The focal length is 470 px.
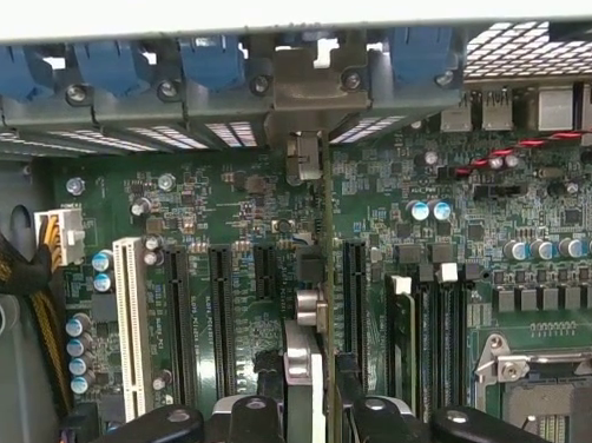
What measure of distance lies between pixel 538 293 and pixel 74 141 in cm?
20.6

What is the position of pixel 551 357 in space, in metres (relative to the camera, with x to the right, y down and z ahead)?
(0.119, 0.064, 0.220)

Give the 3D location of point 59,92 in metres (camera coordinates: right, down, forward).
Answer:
(-0.052, -0.028, 0.099)

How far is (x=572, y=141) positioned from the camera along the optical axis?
0.191m

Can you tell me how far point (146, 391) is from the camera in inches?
8.16

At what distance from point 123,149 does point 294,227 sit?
0.082 m

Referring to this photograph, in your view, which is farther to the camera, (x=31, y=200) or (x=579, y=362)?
(x=579, y=362)

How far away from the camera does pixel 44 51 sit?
92 mm

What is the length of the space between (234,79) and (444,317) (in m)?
0.166

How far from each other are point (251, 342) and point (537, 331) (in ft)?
0.444

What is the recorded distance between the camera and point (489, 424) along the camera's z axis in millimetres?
96

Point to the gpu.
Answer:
(303, 375)

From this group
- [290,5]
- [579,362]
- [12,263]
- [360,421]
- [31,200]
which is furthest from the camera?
[579,362]

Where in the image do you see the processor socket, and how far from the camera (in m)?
(561,392), 0.225 m

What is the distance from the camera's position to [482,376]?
0.726 feet

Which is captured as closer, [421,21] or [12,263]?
[421,21]

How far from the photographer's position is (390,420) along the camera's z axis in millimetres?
98

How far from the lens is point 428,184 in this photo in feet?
0.707

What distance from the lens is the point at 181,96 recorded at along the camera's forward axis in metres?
0.101
